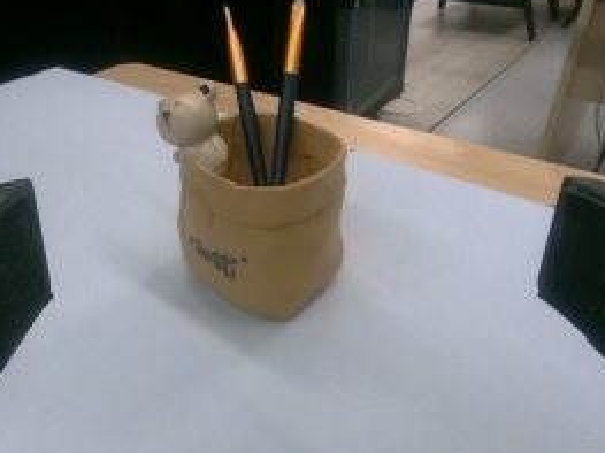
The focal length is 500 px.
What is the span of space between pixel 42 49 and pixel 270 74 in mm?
606

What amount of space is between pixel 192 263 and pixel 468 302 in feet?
0.460

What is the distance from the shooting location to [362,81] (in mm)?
1787

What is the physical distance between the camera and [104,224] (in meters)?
0.311

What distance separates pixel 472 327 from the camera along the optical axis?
0.801 feet

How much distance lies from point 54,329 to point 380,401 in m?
0.158

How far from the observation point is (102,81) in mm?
522

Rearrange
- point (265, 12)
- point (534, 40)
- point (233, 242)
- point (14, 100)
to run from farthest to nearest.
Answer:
point (534, 40) → point (265, 12) → point (14, 100) → point (233, 242)

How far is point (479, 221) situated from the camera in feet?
1.032

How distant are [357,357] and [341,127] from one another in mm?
286

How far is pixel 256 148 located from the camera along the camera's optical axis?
244 millimetres

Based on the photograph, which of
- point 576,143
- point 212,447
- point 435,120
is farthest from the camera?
point 435,120

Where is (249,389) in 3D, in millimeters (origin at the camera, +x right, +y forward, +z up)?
(-23, 214, -69)

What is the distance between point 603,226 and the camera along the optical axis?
0.084m

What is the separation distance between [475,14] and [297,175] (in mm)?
3777

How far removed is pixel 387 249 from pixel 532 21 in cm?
325.9

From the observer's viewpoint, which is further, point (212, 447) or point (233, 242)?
point (233, 242)

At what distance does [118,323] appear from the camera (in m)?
0.243

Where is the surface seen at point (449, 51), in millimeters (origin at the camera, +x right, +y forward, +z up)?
(825, 2868, 988)

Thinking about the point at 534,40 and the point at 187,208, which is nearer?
the point at 187,208

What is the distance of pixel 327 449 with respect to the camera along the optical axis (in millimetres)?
193

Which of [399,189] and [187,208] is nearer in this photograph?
[187,208]

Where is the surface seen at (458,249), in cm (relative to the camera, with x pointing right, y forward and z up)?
(8.8, 29.2, -1.3)
